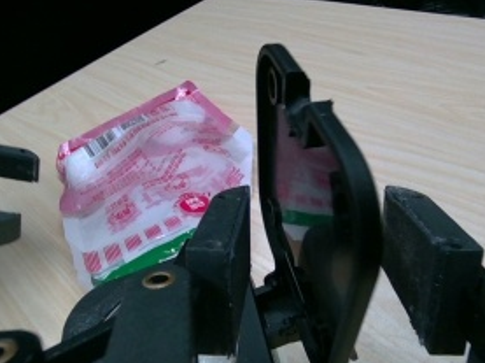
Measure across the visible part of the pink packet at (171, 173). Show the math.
Real span ≈ 15.0 cm
Edge pixels: (65, 226), (248, 135)
Span in the image = sqrt((248 - 65)^2 + (226 - 135)^2) = 204 px
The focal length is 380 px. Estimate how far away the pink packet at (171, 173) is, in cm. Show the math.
Depth = focal length * real span / span in the image = 380 * 15.0 / 204 = 27.9 cm
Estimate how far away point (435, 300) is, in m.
0.074
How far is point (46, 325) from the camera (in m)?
0.243
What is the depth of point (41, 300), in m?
0.257
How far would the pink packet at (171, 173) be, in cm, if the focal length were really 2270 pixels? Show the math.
Depth = focal length * real span / span in the image = 2270 * 15.0 / 204 = 166.9 cm
